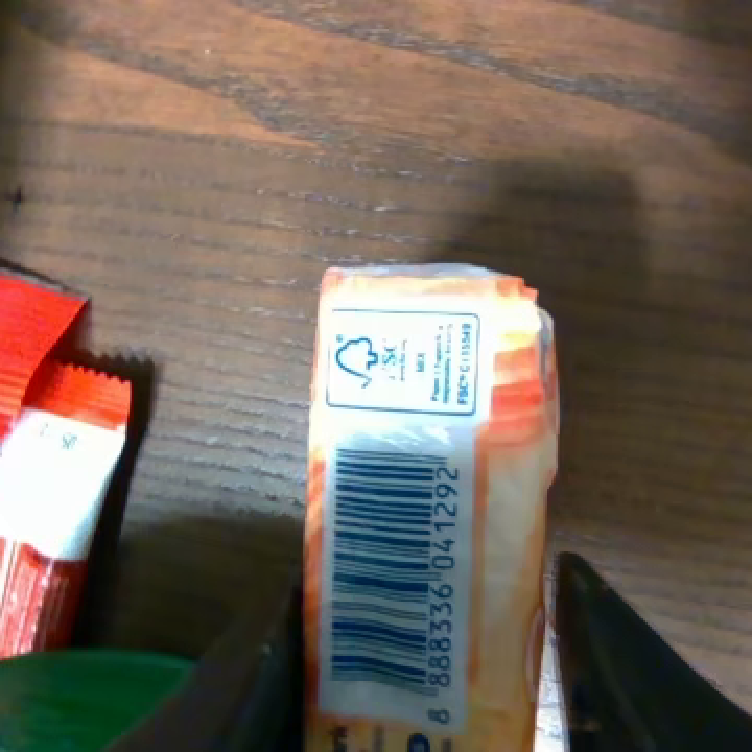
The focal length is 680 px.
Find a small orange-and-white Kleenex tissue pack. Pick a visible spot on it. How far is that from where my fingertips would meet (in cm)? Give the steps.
Where the fingertips would meet: at (414, 621), depth ≈ 9.5 cm
Small orange-and-white Kleenex tissue pack: at (433, 383), depth ≈ 7.0 cm
Forward = object depth - fingertip depth = 7.0 - 9.5 = -2.5 cm
Right of the fingertips ≈ 0.2 cm
Down from the fingertips ≈ -3.4 cm
Distance = √(forward² + right² + down²) = √((-2.5)² + 0.2² + (-3.4)²) = 4.2 cm
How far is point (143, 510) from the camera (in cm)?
13.2
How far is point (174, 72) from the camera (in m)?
0.13
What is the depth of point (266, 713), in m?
0.07
